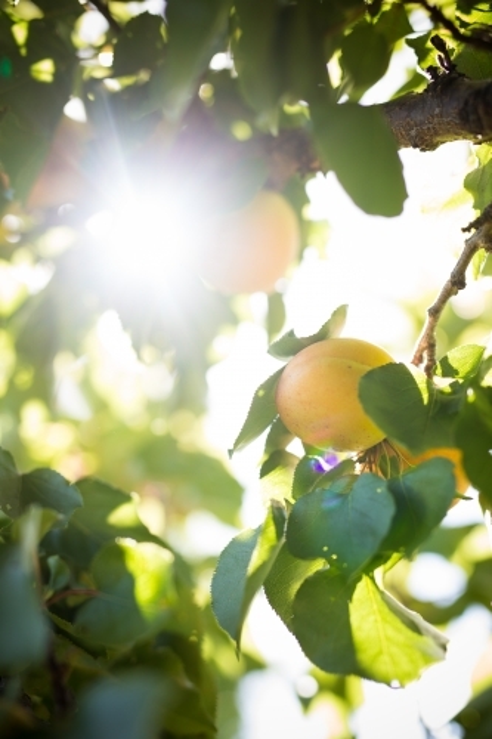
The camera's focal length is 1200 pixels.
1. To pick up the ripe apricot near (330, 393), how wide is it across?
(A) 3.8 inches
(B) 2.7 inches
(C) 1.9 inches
(C) 1.9 inches
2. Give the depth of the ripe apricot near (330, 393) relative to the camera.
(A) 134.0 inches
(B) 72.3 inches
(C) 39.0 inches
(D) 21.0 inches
(D) 21.0 inches
